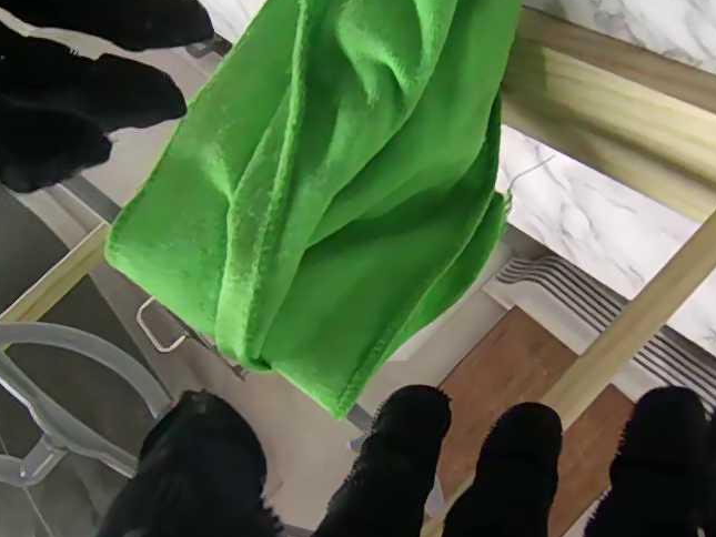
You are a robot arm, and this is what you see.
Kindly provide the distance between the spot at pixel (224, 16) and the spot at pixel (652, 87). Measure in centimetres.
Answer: roughly 61.6 cm
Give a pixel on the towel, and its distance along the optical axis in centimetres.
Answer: (331, 160), 24.3 cm
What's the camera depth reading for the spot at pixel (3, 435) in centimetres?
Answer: roughly 68.6 cm
